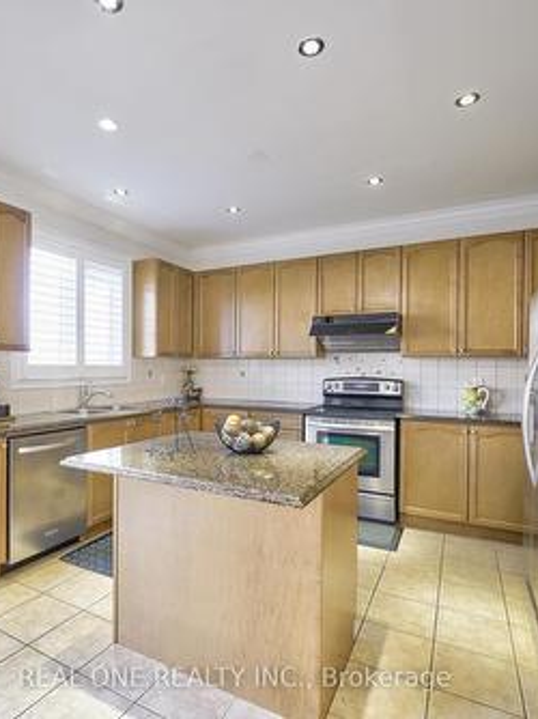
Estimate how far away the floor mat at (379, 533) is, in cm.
334.0
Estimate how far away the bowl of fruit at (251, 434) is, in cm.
189.3
